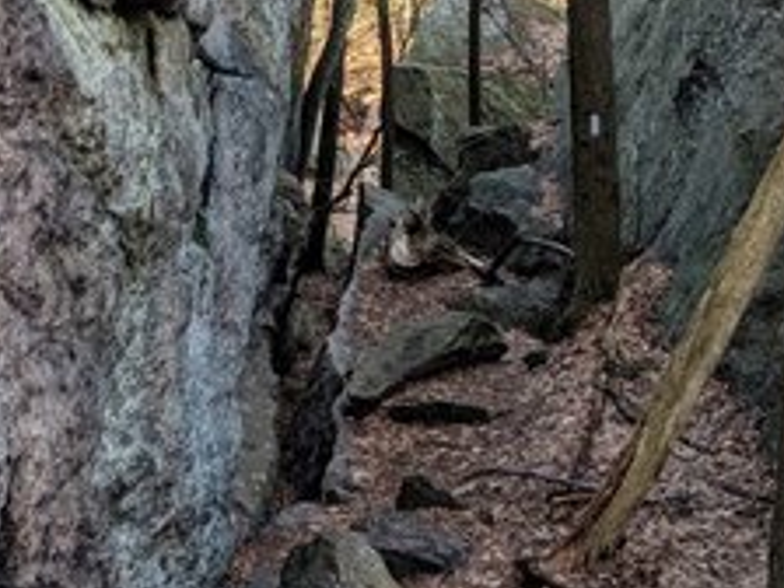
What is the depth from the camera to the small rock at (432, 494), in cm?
879.7
